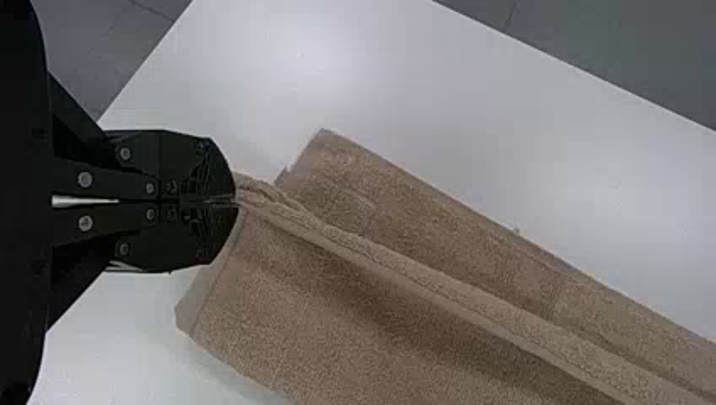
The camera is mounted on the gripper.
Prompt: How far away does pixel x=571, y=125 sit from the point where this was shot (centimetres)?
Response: 31.0

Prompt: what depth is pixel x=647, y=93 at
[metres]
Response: 1.313

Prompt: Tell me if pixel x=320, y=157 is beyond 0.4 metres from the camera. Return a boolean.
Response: false

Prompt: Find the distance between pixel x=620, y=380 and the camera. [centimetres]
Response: 24.6

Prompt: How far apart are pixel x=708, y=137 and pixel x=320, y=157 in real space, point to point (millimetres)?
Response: 340

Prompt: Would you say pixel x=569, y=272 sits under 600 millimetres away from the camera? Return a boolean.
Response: true

